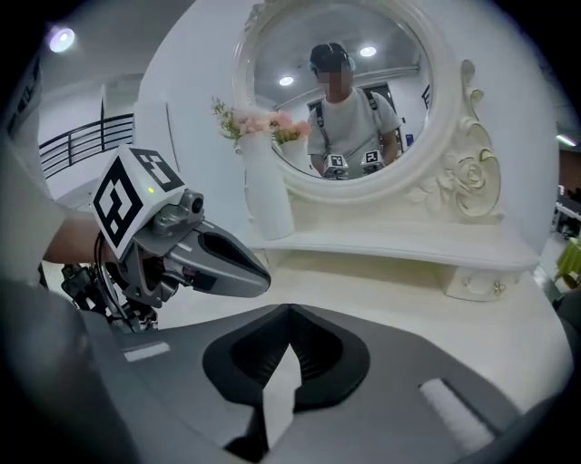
Looking at the spot at x=206, y=206 and the spot at x=336, y=268, what sits nearer the lens is the spot at x=336, y=268.
Comparing how far the spot at x=352, y=258 and the spot at x=374, y=221 are from the camera, the nearer is the spot at x=374, y=221.
The spot at x=343, y=215 is more remote from the camera than the spot at x=362, y=238 by 3.1 inches.
The spot at x=305, y=192 and the spot at x=362, y=238 sit about 6.8 inches from each other.
From where the picture was taken, the spot at x=305, y=192 is about 12.7 inches away.
